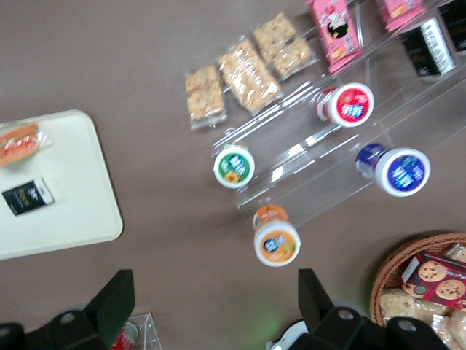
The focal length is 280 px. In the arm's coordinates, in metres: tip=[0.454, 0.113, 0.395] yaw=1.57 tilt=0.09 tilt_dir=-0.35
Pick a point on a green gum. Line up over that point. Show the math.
Green gum: pixel (234, 167)
Going straight down, the gripper lands at: (234, 178)
Gap right in the picture ≈ 0.000 m
Gap up in the picture ≈ 0.016 m
Picture right, in the arm's axes = (cos(yaw), sin(yaw)) = (cos(1.57), sin(1.57)) = (0.001, 1.000)
Picture up, in the arm's axes = (-sin(yaw), cos(yaw)) = (-1.000, 0.001)
Move = gap right · picture right + gap up · picture up = 0.000 · (0.001, 1.000) + 0.016 · (-1.000, 0.001) = (-0.016, 0.000) m
Target = tip + move = (0.454, 0.113) + (-0.016, 0.000) = (0.438, 0.113) m
Distance to move = √((-0.016)² + 0.000²) = 0.016 m
Lined up before the move (within 0.02 m)? 0.016 < 0.02, so yes
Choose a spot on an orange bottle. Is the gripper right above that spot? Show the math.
Orange bottle: pixel (275, 240)
Going straight down, the gripper lands at: (234, 178)
Gap right in the picture ≈ 0.050 m
Gap up in the picture ≈ -0.066 m
Picture right, in the arm's axes = (cos(yaw), sin(yaw)) = (cos(1.57), sin(1.57)) = (0.001, 1.000)
Picture up, in the arm's axes = (-sin(yaw), cos(yaw)) = (-1.000, 0.001)
Move = gap right · picture right + gap up · picture up = 0.050 · (0.001, 1.000) + (-0.066) · (-1.000, 0.001) = (0.066, 0.050) m
Target = tip + move = (0.454, 0.113) + (0.066, 0.050) = (0.520, 0.163) m
Distance to move = √(0.066² + 0.050²) = 0.083 m
Lined up (within 0.02 m)? 0.083 ≥ 0.02, so no
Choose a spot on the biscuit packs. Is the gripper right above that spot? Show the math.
Biscuit packs: pixel (247, 69)
Going straight down, the gripper lands at: (234, 178)
Gap right in the picture ≈ 0.021 m
Gap up in the picture ≈ 0.160 m
Picture right, in the arm's axes = (cos(yaw), sin(yaw)) = (cos(1.57), sin(1.57)) = (0.001, 1.000)
Picture up, in the arm's axes = (-sin(yaw), cos(yaw)) = (-1.000, 0.001)
Move = gap right · picture right + gap up · picture up = 0.021 · (0.001, 1.000) + 0.160 · (-1.000, 0.001) = (-0.160, 0.021) m
Target = tip + move = (0.454, 0.113) + (-0.160, 0.021) = (0.294, 0.134) m
Distance to move = √((-0.160)² + 0.021²) = 0.161 m
Lined up (within 0.02 m)? 0.161 ≥ 0.02, so no
